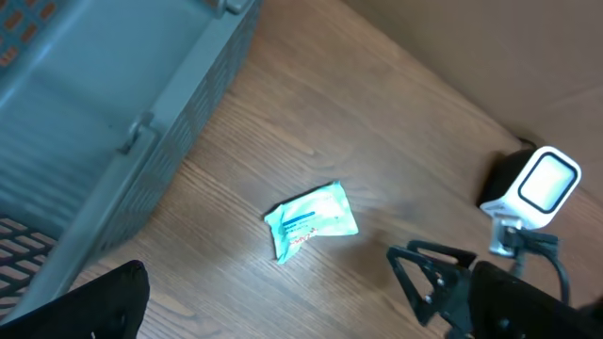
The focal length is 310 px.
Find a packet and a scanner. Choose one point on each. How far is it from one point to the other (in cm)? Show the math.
Packet: at (311, 221), depth ≈ 43.3 cm
Scanner: at (532, 188), depth ≈ 47.0 cm
Difference in the image plane ≈ 34.7 cm
Depth difference = 47.0 - 43.3 = 3.7 cm
Straight-line distance = sqrt(difference in the image plane^2 + depth difference^2) = sqrt(34.7^2 + 3.7^2) = 34.9 cm
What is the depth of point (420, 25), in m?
0.490
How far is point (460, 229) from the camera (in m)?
0.513
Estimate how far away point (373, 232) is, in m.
0.478
